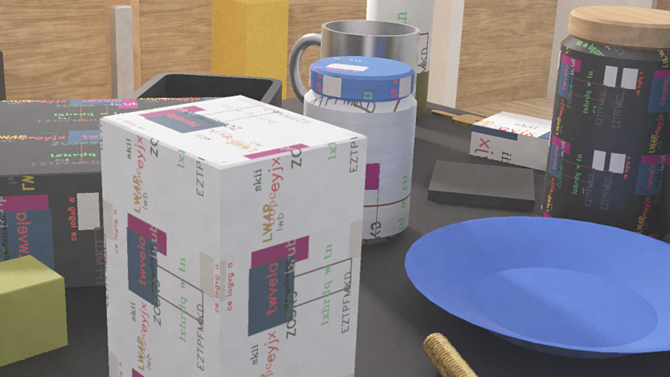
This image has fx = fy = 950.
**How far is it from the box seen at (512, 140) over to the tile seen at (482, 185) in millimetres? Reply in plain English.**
I get 83 millimeters.

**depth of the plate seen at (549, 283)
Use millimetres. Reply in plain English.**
Roughly 513 millimeters from the viewpoint.

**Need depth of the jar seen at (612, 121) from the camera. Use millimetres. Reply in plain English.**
554 millimeters, roughly.

